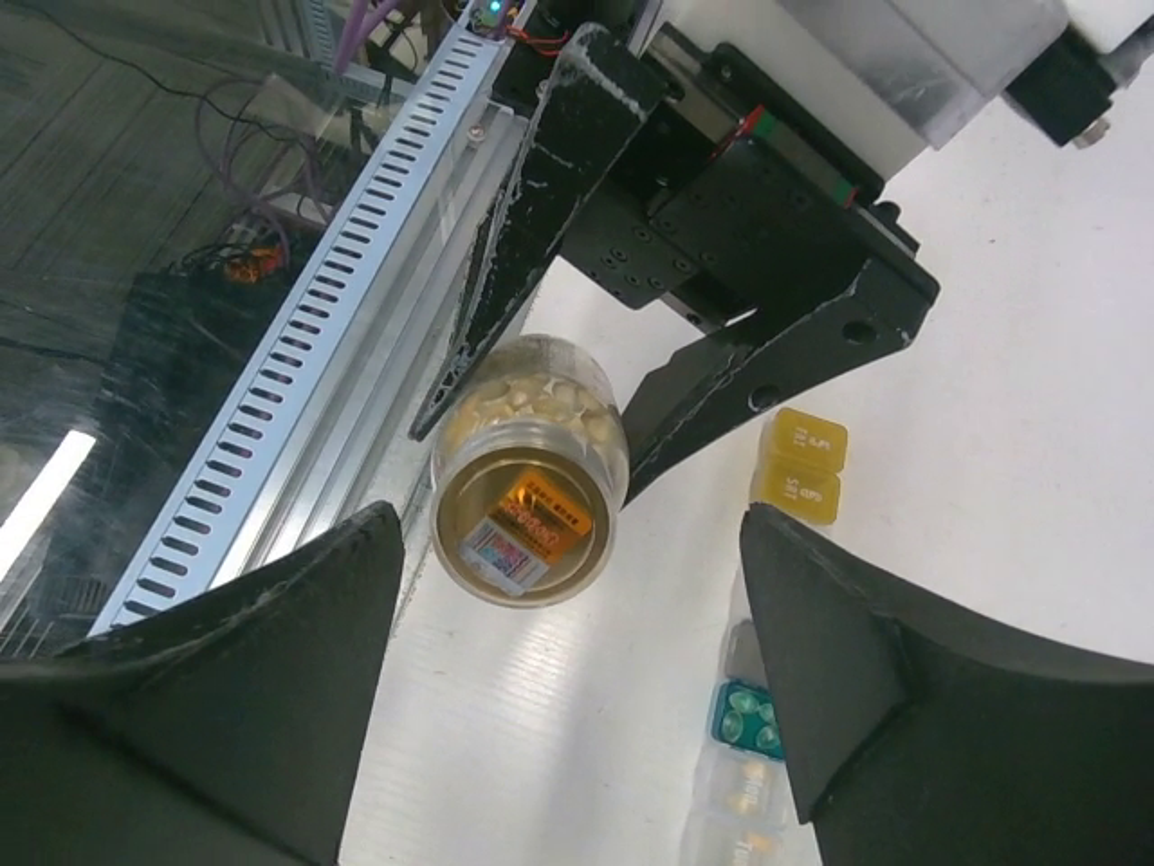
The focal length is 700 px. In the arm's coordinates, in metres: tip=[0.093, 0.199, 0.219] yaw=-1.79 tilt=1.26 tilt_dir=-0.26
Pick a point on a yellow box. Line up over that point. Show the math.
Yellow box: pixel (806, 441)
Spot straight below the gripper: (573, 521)
Offset right in the image ~ 0.145 m
Offset up in the image ~ 0.098 m
Image right, in the arm's axes = (cos(yaw), sin(yaw)) = (cos(-1.79), sin(-1.79)) = (-0.217, -0.976)
Image up, in the arm's axes = (-sin(yaw), cos(yaw)) = (0.976, -0.217)
Move = offset right * image right + offset up * image up = 0.145 * (-0.217, -0.976) + 0.098 * (0.976, -0.217) = (0.064, -0.163) m
Goal = tip + move = (0.093, 0.199) + (0.064, -0.163) = (0.157, 0.036) m
Distance to move = sqrt(0.064**2 + (-0.163)**2) = 0.175 m
Lined up before moving (within 0.02 m)? 0.175 >= 0.02, so no
